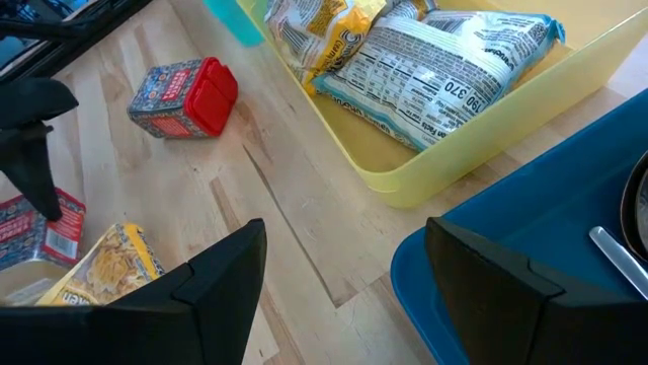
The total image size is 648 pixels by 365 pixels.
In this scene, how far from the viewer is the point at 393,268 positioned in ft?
0.452

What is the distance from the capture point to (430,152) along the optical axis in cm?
15.7

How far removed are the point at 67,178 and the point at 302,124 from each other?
0.295 meters

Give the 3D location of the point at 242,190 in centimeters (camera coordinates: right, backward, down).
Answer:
(-6.6, -27.5, 0.8)

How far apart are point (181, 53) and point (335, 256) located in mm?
343

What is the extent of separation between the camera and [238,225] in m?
0.259

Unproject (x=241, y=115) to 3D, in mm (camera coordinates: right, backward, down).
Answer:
(-78, -319, -63)

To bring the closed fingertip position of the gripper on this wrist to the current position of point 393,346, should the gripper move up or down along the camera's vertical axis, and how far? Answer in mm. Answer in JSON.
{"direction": "down", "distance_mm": 74}

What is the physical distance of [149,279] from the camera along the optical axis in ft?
0.722

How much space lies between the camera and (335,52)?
227mm

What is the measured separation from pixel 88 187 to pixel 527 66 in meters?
0.414

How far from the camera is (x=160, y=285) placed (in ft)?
0.210

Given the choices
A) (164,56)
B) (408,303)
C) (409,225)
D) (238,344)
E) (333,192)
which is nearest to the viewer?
(238,344)

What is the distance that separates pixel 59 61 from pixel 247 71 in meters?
0.390

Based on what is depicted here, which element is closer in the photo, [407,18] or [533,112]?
[533,112]

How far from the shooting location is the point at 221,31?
1.330ft

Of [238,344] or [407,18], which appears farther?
[407,18]

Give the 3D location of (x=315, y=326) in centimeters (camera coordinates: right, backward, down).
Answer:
(-0.4, -20.3, 9.1)

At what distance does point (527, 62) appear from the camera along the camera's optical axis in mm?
192

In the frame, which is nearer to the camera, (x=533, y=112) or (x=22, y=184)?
(x=533, y=112)

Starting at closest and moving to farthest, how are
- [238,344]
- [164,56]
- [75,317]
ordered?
[75,317] → [238,344] → [164,56]

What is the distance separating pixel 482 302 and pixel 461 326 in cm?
1.4

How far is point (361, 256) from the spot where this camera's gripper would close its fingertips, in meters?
0.110

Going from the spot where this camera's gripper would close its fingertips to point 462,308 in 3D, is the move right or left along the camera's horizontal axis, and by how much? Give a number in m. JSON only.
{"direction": "right", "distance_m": 0.029}

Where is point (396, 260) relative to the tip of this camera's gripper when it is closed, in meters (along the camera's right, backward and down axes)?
(0.021, -0.029, 0.015)

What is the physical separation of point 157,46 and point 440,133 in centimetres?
42.0

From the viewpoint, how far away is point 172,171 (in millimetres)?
317
